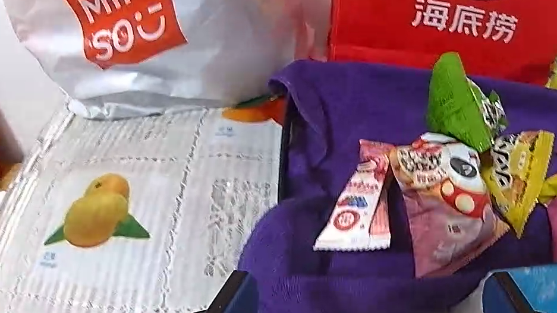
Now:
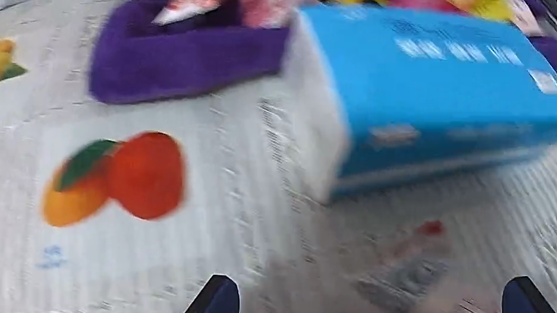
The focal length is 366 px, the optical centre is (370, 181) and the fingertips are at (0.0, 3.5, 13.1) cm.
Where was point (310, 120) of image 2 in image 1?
out of view
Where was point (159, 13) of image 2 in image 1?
[322, 232]
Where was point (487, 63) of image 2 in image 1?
out of view
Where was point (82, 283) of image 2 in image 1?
out of view
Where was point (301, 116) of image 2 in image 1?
out of view
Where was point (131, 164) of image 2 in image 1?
out of view
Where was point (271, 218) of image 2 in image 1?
out of view
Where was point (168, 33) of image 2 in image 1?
[338, 275]
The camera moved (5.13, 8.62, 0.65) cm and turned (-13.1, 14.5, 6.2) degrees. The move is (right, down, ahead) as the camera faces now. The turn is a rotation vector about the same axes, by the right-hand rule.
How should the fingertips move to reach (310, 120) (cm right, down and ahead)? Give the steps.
Match in image 1: out of view, so can't triangulate
Estimated depth ≈ 16.1 cm
Right of the camera = (x − centre x) × depth ÷ focal length = (310 − 370) × 16.1 ÷ 366 = -2.6 cm
Down from the camera = (y − centre y) × depth ÷ focal length = (120 − 181) × 16.1 ÷ 366 = -2.7 cm
Offset = (right, down, depth) − fingertips = (-2.6, -2.7, 16.1) − (0.0, 3.5, 13.1) = (-2.6, -6.2, 3.0) cm
Is that point where the fingertips would close? no
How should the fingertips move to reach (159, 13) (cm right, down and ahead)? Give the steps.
Match in image 1: (322, 232)
Lens distortion: too large to triangulate
Estimated depth ≈ 17.7 cm
Right of the camera ≈ -12.7 cm
Down from the camera ≈ -10.1 cm
Offset = (right, down, depth) − fingertips = (-12.7, -10.1, 17.7) − (0.0, 3.5, 13.1) = (-12.7, -13.6, 4.6) cm
Is that point where the fingertips would close? no
